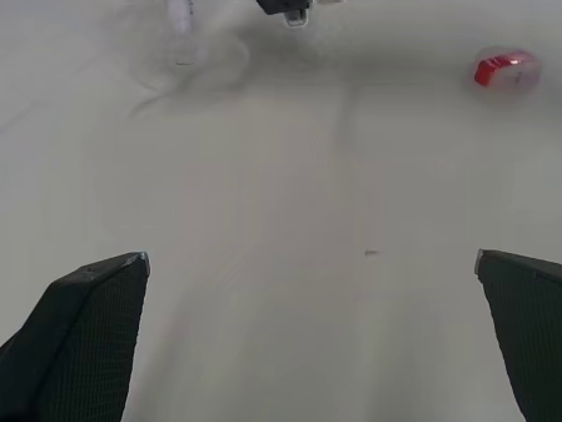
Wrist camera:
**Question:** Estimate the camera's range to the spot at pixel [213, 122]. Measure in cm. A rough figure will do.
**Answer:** 29

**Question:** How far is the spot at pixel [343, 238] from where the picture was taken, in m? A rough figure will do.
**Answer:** 0.22

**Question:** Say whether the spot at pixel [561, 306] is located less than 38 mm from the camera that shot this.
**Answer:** nope

